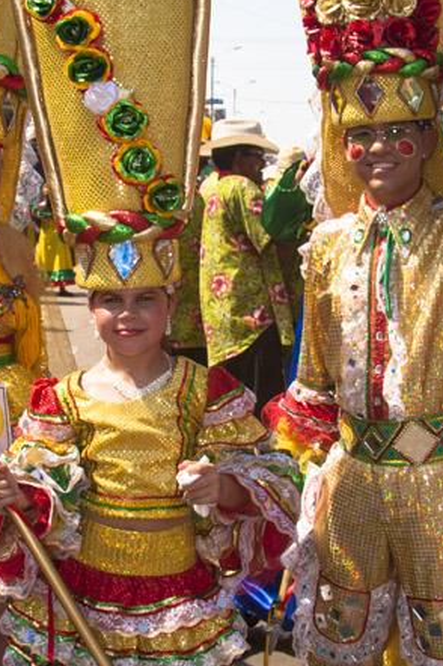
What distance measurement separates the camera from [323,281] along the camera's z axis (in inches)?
124

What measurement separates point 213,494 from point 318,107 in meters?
1.22

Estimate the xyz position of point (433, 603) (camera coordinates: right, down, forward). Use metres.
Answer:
(0.58, 0.74, 2.93)

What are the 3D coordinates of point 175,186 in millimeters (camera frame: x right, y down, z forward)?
(-109, -349, 2512)

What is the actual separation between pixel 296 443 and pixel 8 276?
1022 millimetres

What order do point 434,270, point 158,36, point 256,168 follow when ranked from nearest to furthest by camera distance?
point 158,36, point 434,270, point 256,168

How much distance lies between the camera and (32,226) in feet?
12.1

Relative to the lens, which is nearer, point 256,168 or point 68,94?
point 68,94

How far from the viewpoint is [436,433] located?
2.92 m

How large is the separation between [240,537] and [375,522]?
1.61ft

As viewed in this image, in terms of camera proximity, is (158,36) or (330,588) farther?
(330,588)

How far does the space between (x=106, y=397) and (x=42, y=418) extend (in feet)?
0.53

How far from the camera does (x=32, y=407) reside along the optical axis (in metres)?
2.65

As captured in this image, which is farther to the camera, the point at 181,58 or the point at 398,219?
the point at 398,219

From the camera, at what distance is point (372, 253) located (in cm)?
300

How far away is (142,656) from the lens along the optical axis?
103 inches

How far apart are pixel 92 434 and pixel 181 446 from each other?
221 mm

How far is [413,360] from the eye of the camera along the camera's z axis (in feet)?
9.47

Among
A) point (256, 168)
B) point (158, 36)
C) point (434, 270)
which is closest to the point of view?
point (158, 36)

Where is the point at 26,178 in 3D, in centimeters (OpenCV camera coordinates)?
(-63, -50, 343)

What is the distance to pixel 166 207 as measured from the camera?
250cm

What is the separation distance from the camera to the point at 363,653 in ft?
10.4

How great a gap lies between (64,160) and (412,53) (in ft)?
3.22
